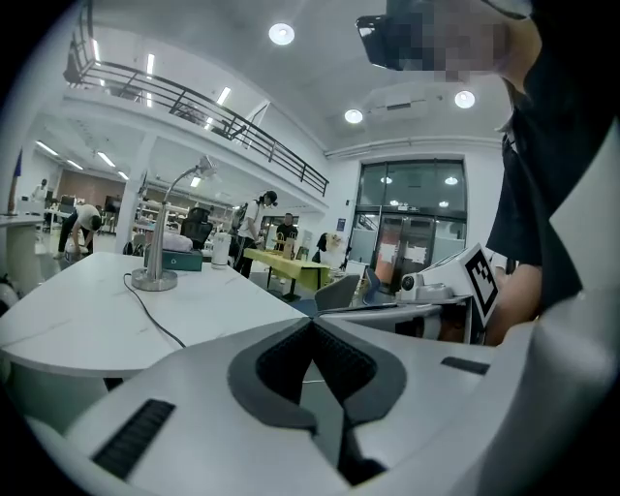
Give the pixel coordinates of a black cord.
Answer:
(151, 318)

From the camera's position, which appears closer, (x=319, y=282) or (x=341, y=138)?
(x=319, y=282)

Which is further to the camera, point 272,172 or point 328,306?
point 272,172

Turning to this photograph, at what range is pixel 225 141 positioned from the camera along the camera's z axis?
7.611ft

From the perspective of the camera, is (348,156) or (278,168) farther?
(348,156)

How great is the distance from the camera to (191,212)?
1.36 metres

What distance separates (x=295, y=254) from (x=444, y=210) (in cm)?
437.1

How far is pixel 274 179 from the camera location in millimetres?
3524

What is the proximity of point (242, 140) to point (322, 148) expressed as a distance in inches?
127.01

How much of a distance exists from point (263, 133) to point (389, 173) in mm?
4117

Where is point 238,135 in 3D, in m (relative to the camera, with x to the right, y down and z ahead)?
(-1.781, -2.826, 2.932)

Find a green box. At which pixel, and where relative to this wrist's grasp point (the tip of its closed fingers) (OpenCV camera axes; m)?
(180, 259), offset (-0.535, -0.006, 0.374)

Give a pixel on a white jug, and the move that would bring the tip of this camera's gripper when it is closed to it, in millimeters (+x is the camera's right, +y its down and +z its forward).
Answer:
(220, 251), offset (-444, -35, 540)

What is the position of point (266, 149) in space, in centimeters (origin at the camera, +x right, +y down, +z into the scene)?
(-110.6, -252.6, 328.6)

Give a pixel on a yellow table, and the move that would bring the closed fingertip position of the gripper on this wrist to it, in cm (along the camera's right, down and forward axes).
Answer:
[282,263], offset (-31.6, 13.0, 150.7)

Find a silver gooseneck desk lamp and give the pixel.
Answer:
(153, 255)

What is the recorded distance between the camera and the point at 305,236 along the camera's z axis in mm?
5713

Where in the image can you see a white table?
[87,319]

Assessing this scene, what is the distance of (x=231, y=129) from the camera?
2.58 m

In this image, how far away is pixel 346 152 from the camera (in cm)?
474.7

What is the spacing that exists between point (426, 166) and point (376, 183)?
1.79 metres

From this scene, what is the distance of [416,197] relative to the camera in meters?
3.79

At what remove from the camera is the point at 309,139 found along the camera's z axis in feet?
14.84
